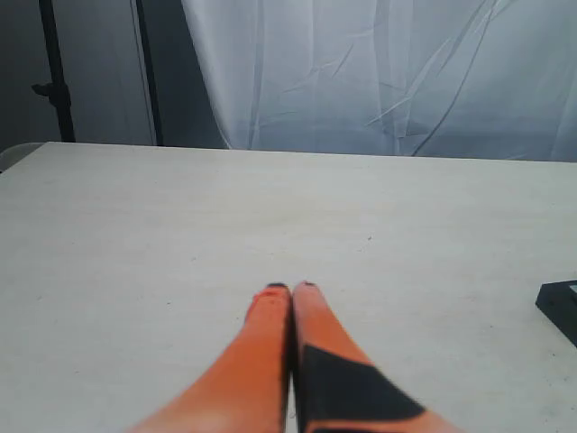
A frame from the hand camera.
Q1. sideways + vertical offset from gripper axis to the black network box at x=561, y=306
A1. Right 22.9 cm; down 14.7 cm

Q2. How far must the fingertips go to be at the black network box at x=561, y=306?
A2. Approx. 35.0 cm

